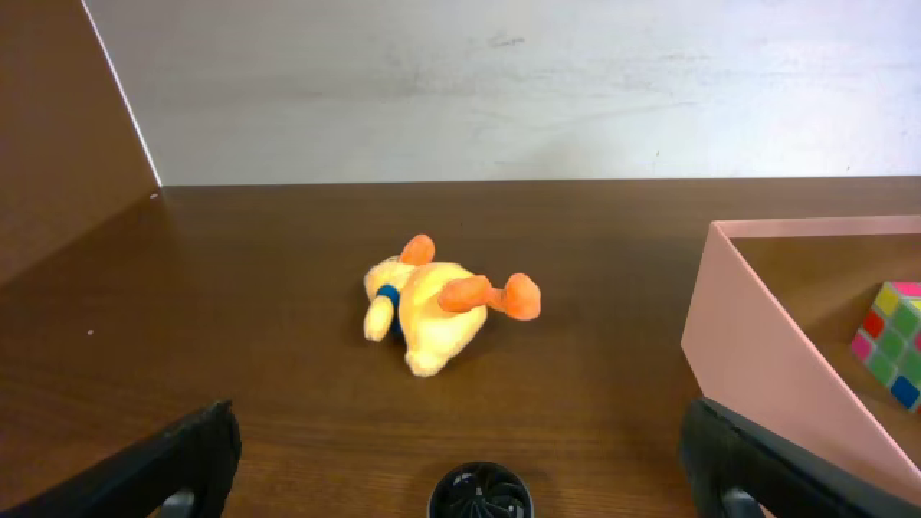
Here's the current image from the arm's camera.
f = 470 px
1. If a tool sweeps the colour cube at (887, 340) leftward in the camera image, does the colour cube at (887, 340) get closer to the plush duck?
yes
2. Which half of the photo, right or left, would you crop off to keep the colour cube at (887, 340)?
left
